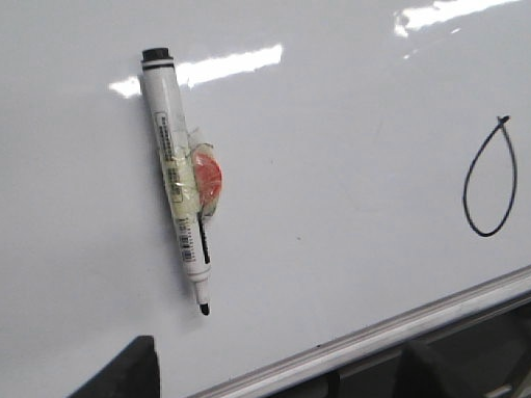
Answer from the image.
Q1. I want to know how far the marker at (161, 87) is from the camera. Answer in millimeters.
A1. 239 millimeters

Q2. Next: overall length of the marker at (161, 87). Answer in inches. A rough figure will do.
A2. 5 inches

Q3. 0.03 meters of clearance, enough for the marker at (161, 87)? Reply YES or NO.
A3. YES

